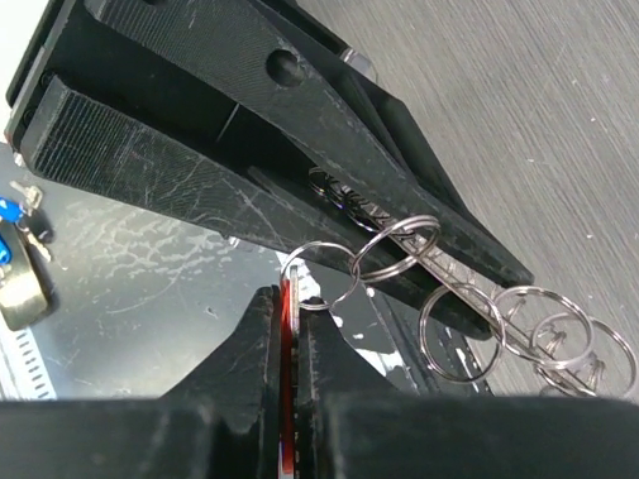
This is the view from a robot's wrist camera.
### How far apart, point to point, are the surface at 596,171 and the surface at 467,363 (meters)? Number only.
0.194

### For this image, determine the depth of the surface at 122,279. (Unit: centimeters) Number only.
60.8

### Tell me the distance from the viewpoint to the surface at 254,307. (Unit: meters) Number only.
0.125

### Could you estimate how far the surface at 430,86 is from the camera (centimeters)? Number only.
49.2

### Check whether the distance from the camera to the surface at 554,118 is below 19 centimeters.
Nope.

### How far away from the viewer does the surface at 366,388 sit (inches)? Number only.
3.2

